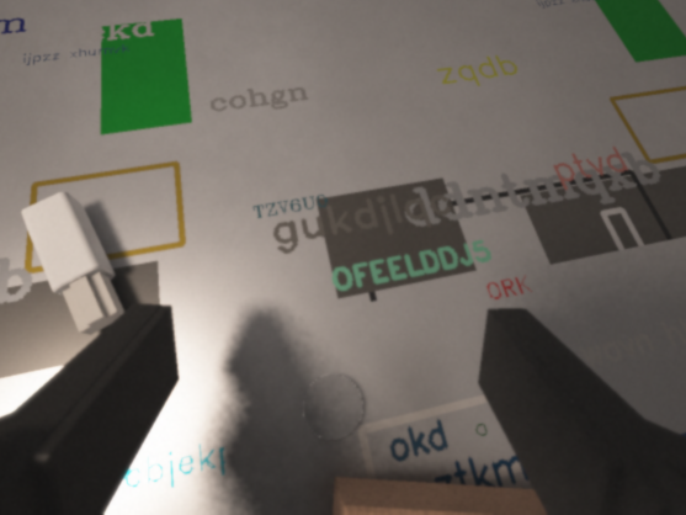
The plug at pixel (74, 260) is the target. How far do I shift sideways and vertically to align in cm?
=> Left 8.0 cm, up 1.0 cm
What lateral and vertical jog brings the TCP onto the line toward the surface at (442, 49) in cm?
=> Right 5.3 cm, up 8.2 cm
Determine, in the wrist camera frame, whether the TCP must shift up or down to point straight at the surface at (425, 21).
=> Up
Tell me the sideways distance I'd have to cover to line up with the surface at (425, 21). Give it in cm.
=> Right 4.6 cm
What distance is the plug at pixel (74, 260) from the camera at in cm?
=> 12.4 cm
